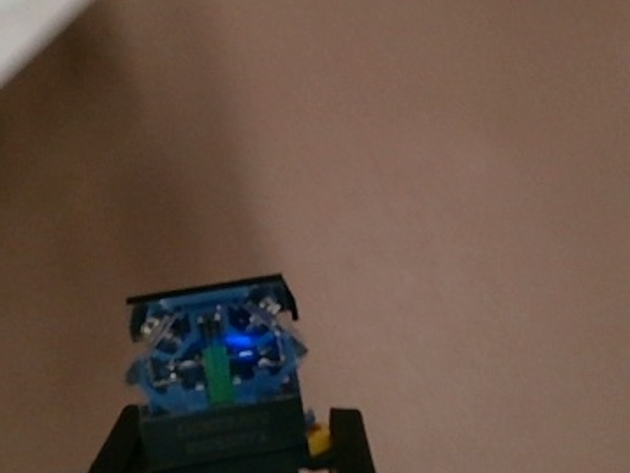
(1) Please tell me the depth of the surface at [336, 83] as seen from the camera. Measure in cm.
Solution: 45.5 cm
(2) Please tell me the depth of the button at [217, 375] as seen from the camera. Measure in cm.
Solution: 14.3 cm
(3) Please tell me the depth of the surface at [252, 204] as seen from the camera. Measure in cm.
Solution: 45.4 cm
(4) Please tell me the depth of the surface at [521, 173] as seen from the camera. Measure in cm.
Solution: 45.9 cm
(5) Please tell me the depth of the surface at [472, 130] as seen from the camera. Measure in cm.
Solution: 45.8 cm
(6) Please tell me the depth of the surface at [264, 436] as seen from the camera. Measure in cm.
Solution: 14.0 cm
